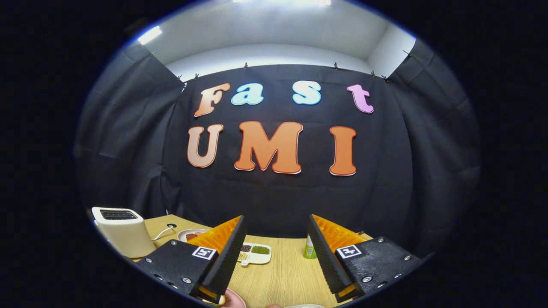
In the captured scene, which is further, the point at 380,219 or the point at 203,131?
the point at 203,131

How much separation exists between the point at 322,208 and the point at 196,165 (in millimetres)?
859

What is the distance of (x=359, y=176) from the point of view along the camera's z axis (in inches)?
27.62

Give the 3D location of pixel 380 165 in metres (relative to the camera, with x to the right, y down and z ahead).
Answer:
(0.623, 0.041, 0.699)

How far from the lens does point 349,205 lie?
680 millimetres

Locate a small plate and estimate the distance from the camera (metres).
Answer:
(188, 234), 0.429 metres

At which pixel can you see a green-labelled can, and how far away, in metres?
(309, 250), 0.371 metres

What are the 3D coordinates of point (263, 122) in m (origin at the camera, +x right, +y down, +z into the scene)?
(-0.094, -0.253, 0.819)

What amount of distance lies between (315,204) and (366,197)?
316 millimetres

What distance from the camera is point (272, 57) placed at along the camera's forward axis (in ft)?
3.36

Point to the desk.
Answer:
(282, 273)

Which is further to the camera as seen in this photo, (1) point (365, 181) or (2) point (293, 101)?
(2) point (293, 101)

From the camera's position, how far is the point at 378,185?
26.68 inches

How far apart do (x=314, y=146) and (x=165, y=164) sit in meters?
1.12

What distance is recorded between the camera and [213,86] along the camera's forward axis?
96.3 cm

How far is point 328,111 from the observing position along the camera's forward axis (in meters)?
0.79

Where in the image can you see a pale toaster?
(124,231)

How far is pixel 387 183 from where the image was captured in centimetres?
66.7

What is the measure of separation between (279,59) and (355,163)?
123.5 cm

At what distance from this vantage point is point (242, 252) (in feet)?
1.30

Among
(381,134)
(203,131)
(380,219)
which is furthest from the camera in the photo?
(203,131)
